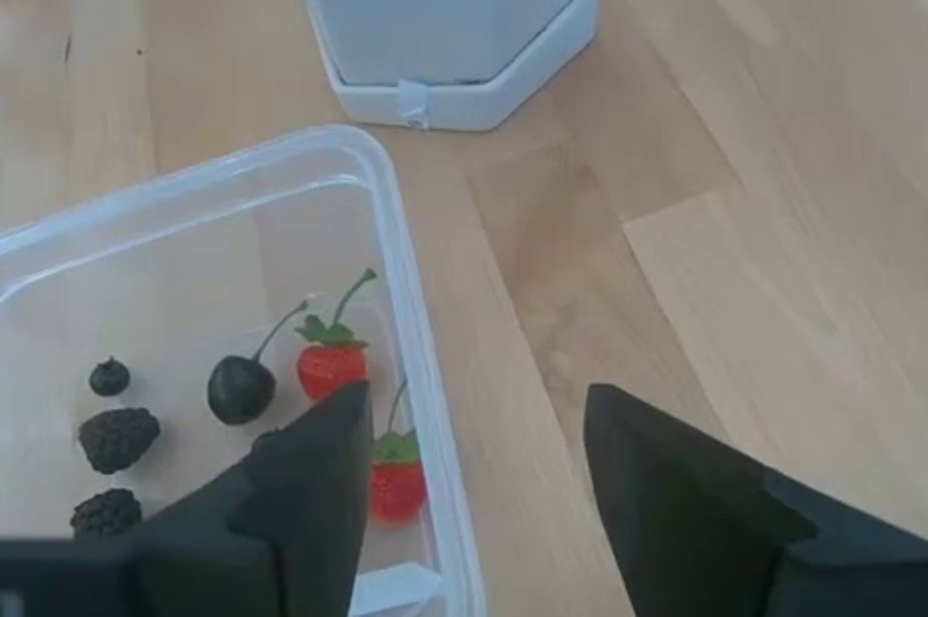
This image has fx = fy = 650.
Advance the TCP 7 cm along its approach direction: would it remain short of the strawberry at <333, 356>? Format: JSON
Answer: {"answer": true}
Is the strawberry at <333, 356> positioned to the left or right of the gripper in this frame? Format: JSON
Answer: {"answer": "left"}
